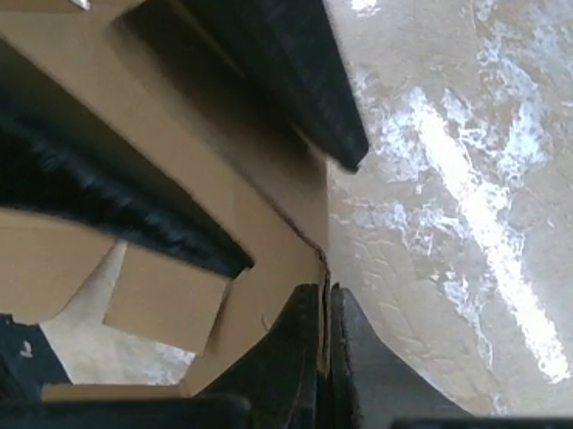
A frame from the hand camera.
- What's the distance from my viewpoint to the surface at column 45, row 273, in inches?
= 11.2
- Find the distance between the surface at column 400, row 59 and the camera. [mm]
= 268
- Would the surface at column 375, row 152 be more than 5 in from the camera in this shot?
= Yes.
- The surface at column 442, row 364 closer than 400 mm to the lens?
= Yes.
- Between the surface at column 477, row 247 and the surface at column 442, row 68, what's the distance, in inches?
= 3.2
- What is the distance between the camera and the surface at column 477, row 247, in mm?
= 270
